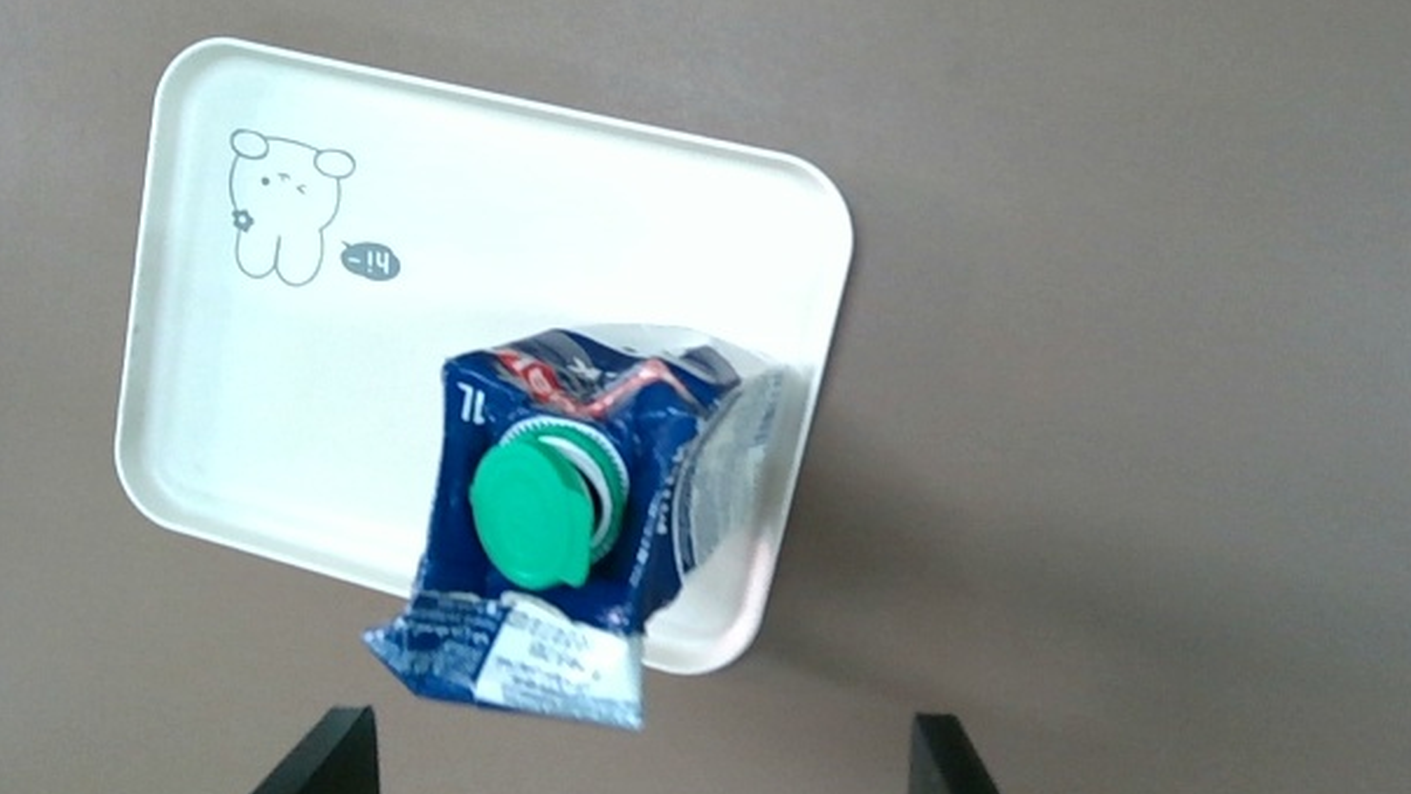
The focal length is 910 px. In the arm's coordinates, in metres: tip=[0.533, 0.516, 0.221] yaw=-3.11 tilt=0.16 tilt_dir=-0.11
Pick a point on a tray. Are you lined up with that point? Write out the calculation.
Tray: pixel (443, 221)
Going straight down, the gripper lands at: (763, 503)
Gap right in the picture: about -0.133 m
Gap up in the picture: about 0.118 m
Picture right, in the arm's axes = (cos(yaw), sin(yaw)) = (cos(-3.11), sin(-3.11)) = (-1.000, -0.032)
Picture up, in the arm's axes = (-sin(yaw), cos(yaw)) = (0.032, -1.000)
Move = gap right * picture right + gap up * picture up = -0.133 * (-1.000, -0.032) + 0.118 * (0.032, -1.000) = (0.137, -0.114) m
Target = tip + move = (0.533, 0.516) + (0.137, -0.114) = (0.670, 0.402) m
Length of the move = sqrt(0.137^2 + (-0.114)^2) = 0.178 m
Lined up (within 0.02 m)? 0.178 >= 0.02, so no
